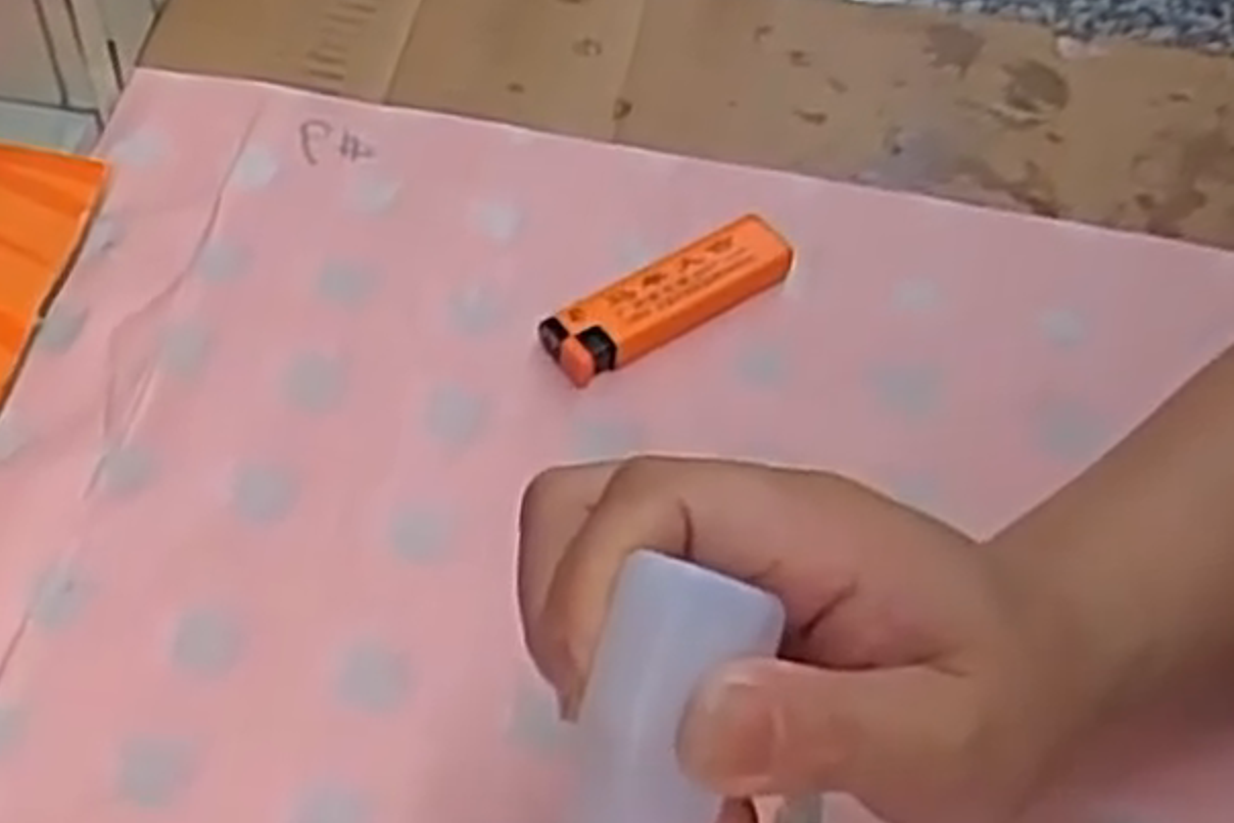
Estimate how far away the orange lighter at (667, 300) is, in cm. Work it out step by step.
Endpoints: (551, 359), (785, 238)
Physical size ≈ 8.0 cm
Size in pixels = √((785 - 551)² + (359 - 238)²) = 263 px
Focal length ≈ 1570 px
Distance from the camera = focal length × physical size / size in pixels = 1570 × 8.0 / 263 = 47.8 cm
